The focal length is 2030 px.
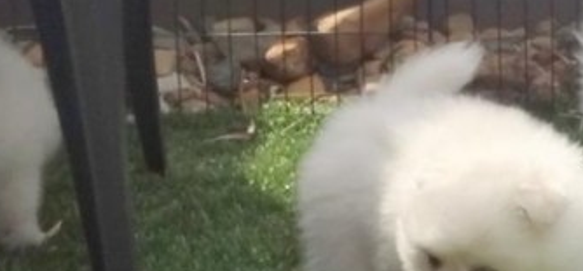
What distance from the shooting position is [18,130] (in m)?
3.46

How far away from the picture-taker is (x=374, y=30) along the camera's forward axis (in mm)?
5048

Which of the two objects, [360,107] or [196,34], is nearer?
[360,107]

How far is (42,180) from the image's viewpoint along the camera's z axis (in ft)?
12.6

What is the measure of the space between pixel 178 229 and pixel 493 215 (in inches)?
45.0

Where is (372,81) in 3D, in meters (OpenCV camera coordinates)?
(0.19, -0.13, 4.84)

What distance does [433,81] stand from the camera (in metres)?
3.11

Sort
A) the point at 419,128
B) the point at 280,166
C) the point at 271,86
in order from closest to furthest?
the point at 419,128 → the point at 280,166 → the point at 271,86

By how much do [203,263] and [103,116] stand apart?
20.9 inches

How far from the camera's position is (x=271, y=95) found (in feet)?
15.7

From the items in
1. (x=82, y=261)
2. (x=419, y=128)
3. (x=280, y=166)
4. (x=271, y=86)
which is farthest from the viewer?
(x=271, y=86)

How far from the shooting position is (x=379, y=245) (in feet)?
9.12

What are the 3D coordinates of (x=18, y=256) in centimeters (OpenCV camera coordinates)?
(-47, 21, 347)

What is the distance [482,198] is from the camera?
2583 millimetres

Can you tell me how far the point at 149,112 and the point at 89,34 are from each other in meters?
1.11

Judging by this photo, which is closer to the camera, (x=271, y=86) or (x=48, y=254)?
(x=48, y=254)

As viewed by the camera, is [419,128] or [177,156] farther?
[177,156]

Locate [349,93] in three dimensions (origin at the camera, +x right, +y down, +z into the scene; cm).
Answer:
(14, -10, 484)

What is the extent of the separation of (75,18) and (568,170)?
721 mm

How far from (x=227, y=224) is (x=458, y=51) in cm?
69

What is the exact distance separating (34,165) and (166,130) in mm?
956

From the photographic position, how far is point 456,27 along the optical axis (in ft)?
16.9

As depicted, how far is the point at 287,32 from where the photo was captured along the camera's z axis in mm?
5092
